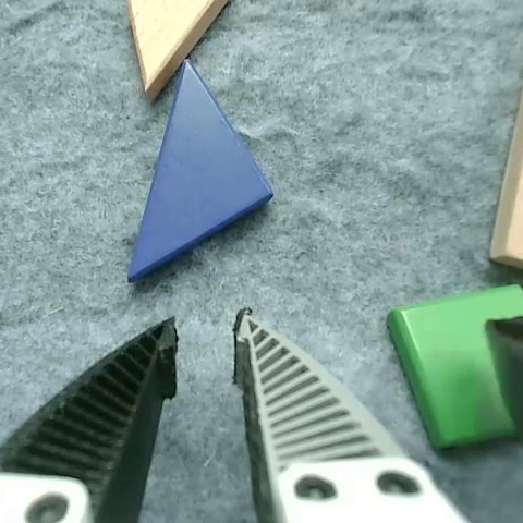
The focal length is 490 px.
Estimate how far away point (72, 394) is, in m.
0.099
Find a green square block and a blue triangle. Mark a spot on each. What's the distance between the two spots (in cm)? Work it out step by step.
Green square block: at (440, 338), depth ≈ 12.6 cm
Blue triangle: at (208, 184), depth ≈ 13.7 cm
Difference in the image plane ≈ 7.2 cm
Depth difference = 13.7 - 12.6 = 1.1 cm
Total distance = sqrt(difference in the image plane^2 + depth difference^2) = sqrt(7.2^2 + 1.1^2) = 7.3 cm
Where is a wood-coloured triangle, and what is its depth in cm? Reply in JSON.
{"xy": [167, 26], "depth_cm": 14.4}
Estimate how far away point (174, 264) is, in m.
0.143
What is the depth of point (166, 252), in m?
0.135
